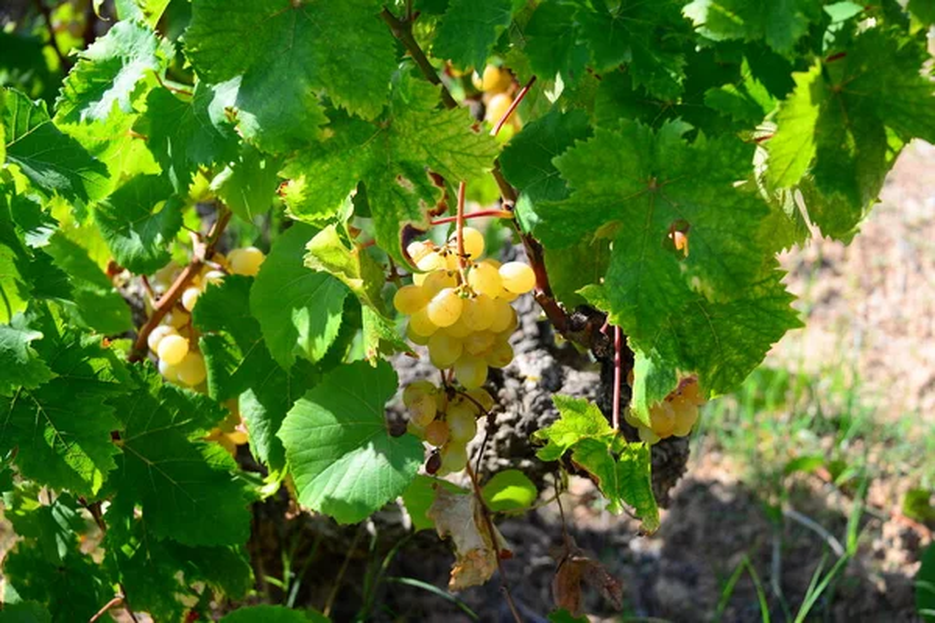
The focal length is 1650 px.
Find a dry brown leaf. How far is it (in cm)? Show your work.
Location: (466, 538)
Opposite edges: (446, 489), (485, 581)
Size in pixels = √((485 − 446)² + (581 − 489)²) = 100 px
True size ≈ 6.3 cm
Depth = focal length × true size ÷ size in pixels = 1650 × 6.3 ÷ 100 = 104.0 cm
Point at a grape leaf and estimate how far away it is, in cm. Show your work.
Location: (390, 162)
Opposite edges: (285, 200), (485, 134)
Size in pixels = √((485 − 285)² + (200 − 134)²) = 211 px
True size ≈ 11.3 cm
Depth = focal length × true size ÷ size in pixels = 1650 × 11.3 ÷ 211 = 88.4 cm
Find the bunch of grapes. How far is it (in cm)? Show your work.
Location: (463, 307)
Opposite edges: (452, 237), (477, 387)
Size in pixels = √((477 − 452)² + (387 − 237)²) = 152 px
True size ≈ 8.9 cm
Depth = focal length × true size ÷ size in pixels = 1650 × 8.9 ÷ 152 = 96.6 cm
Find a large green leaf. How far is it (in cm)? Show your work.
Location: (349, 444)
Opposite edges: (348, 522), (351, 363)
Size in pixels = √((351 − 348)² + (522 − 363)²) = 159 px
True size ≈ 9.7 cm
Depth = focal length × true size ÷ size in pixels = 1650 × 9.7 ÷ 159 = 100.7 cm
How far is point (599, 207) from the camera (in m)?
0.857
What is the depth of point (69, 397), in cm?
98.4
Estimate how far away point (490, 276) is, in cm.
96.0
